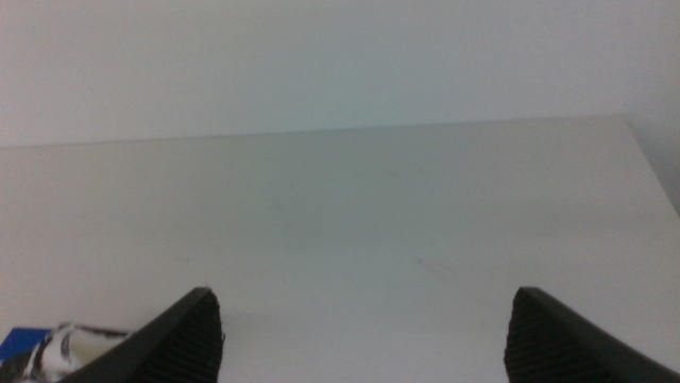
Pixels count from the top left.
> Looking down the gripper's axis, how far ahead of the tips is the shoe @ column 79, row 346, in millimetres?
~212 millimetres
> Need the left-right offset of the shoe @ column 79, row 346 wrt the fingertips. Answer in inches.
left 8.4 inches
